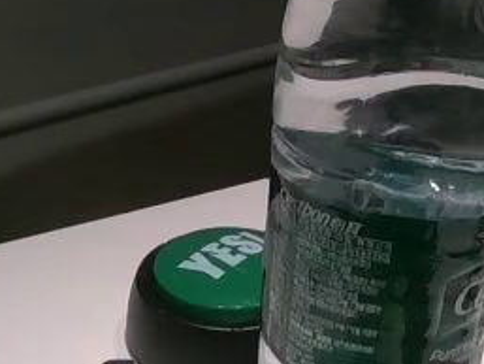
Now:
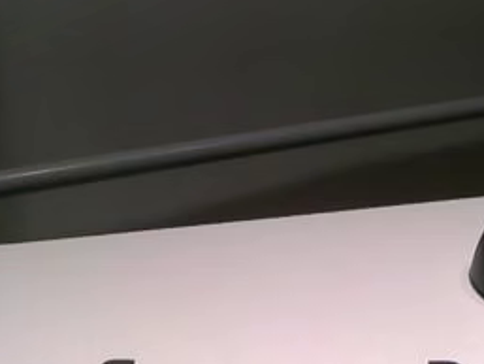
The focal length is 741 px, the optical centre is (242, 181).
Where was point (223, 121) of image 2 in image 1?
out of view
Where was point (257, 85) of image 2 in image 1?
out of view
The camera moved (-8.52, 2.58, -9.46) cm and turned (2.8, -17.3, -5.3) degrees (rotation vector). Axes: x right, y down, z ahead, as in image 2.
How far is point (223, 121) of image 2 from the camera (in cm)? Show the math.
In image 1: out of view, so can't triangulate
Depth by eye ~ 86.9 cm
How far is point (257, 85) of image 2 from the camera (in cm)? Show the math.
In image 1: out of view, so can't triangulate
Depth by eye ~ 86.6 cm
